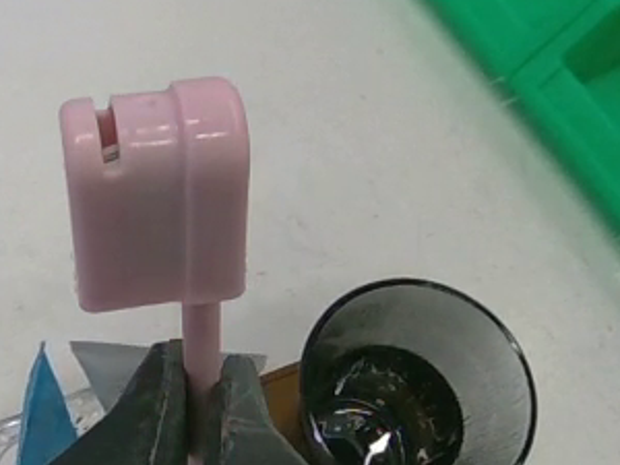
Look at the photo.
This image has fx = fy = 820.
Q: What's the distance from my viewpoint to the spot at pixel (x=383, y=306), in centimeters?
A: 30.3 centimeters
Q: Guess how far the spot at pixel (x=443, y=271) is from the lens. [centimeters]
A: 45.8 centimeters
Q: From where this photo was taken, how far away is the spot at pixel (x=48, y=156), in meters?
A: 0.446 meters
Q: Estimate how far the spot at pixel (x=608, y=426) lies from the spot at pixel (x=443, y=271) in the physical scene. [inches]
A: 4.6 inches
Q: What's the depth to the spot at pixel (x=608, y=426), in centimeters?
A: 43.3 centimeters
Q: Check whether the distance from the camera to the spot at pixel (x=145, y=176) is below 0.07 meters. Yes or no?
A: no
